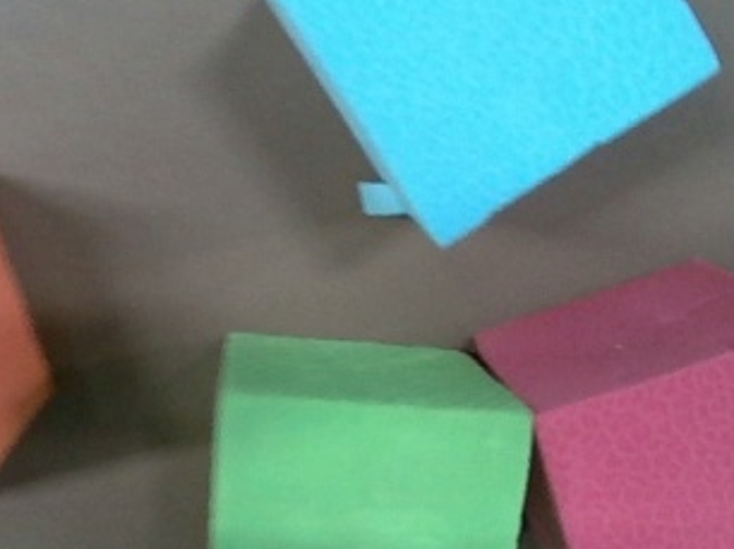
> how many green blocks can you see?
just one
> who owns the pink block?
can't tell from the photo
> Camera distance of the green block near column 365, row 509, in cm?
18 centimetres
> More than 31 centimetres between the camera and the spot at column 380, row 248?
no
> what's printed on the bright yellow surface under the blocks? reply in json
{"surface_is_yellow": false, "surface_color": "grayish brown", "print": "none visible"}
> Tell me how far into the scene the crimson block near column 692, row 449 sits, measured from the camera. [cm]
18 centimetres
